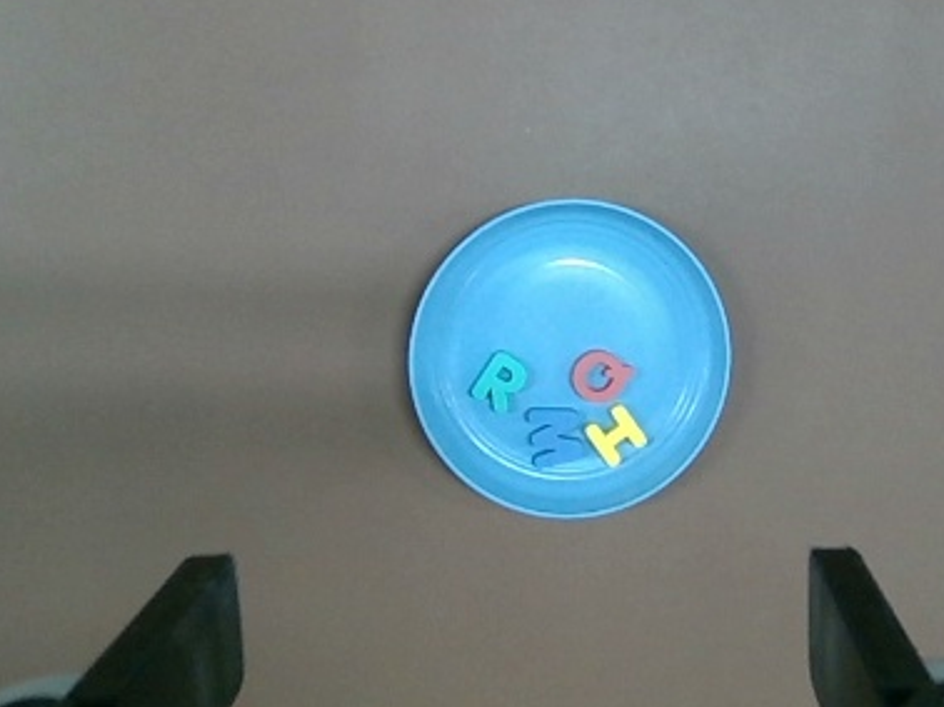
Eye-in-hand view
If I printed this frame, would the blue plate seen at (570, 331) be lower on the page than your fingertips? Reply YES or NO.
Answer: NO.
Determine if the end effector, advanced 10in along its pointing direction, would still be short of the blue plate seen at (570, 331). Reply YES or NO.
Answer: YES.
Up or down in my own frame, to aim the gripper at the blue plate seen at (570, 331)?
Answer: Down.
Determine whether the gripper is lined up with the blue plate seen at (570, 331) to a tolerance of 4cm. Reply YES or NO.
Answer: NO.
